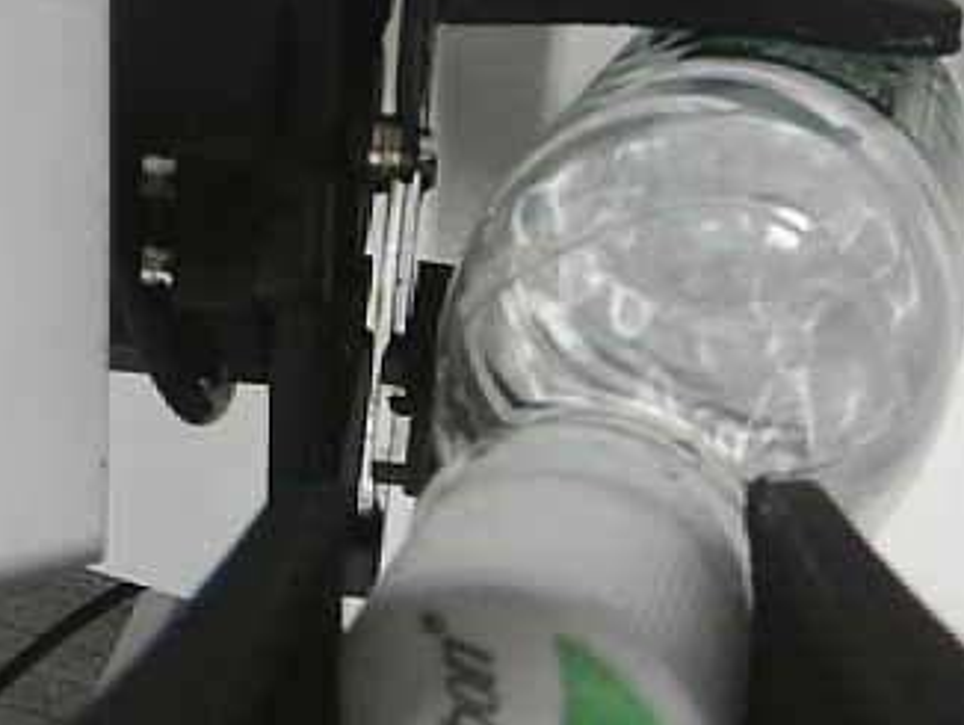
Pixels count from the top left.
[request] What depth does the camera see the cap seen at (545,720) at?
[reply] The cap seen at (545,720) sits 10.8cm from the camera.
